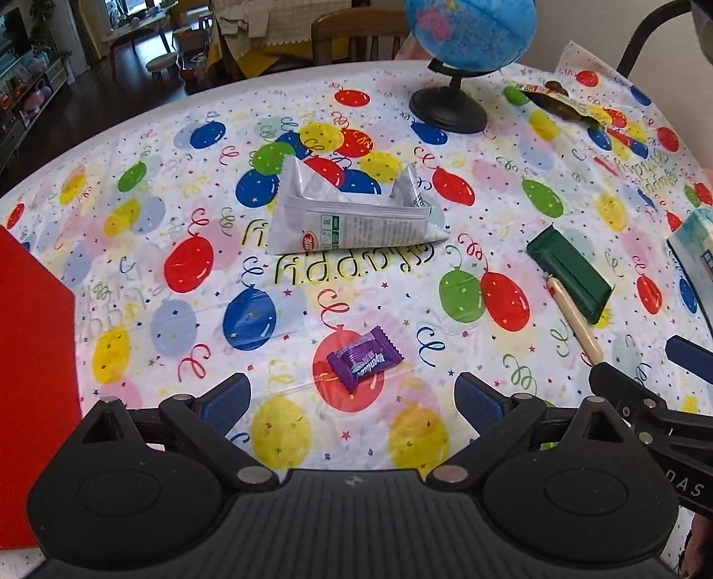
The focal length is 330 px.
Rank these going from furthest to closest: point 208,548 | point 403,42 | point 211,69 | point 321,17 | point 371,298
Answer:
point 211,69
point 403,42
point 321,17
point 371,298
point 208,548

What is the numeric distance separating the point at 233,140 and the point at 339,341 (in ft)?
0.815

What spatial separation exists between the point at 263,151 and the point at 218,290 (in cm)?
15.9

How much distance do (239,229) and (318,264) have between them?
0.241ft

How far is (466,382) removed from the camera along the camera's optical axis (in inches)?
4.98

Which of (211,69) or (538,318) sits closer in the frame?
(538,318)

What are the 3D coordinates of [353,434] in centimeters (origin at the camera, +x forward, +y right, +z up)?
(18.8, 0.0, -8.2)

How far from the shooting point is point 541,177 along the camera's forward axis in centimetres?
30.4

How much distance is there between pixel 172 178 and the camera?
0.286 meters

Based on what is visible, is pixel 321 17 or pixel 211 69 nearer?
pixel 321 17

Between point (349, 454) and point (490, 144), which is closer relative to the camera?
point (349, 454)

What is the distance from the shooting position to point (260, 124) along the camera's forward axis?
32.6cm

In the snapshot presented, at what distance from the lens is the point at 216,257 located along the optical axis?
0.795ft

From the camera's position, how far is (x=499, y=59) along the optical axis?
0.788 ft

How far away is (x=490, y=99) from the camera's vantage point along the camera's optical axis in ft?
1.211

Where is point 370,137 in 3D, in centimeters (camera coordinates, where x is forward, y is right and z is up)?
(31.7, 1.8, 16.5)

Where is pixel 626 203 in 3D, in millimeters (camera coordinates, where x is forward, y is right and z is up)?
(277, 316, 109)

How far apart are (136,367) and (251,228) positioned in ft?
0.460

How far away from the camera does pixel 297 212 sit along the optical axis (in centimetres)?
22.7

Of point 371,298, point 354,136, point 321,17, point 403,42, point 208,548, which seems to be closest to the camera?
point 208,548

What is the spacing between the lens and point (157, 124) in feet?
1.108

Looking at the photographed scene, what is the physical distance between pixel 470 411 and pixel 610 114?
57.9 cm

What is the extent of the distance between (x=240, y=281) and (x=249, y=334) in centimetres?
4.3
